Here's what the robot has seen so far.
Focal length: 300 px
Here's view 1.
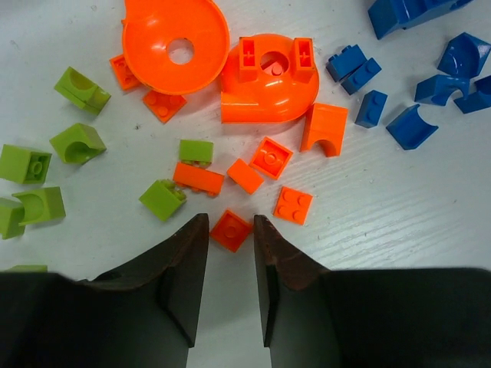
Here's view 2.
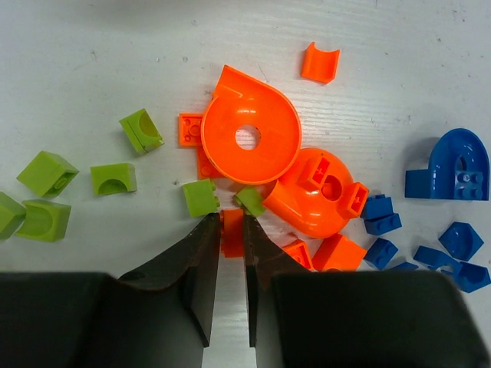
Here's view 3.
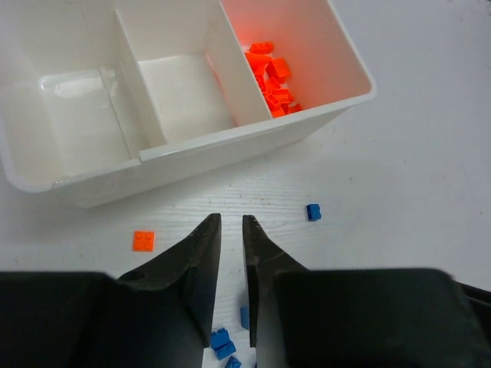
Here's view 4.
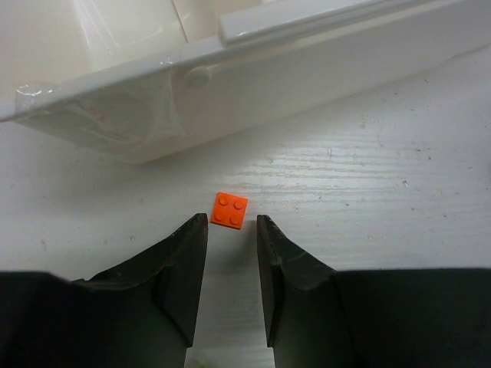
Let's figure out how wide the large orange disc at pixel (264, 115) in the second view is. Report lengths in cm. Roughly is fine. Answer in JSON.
{"value_cm": 5}

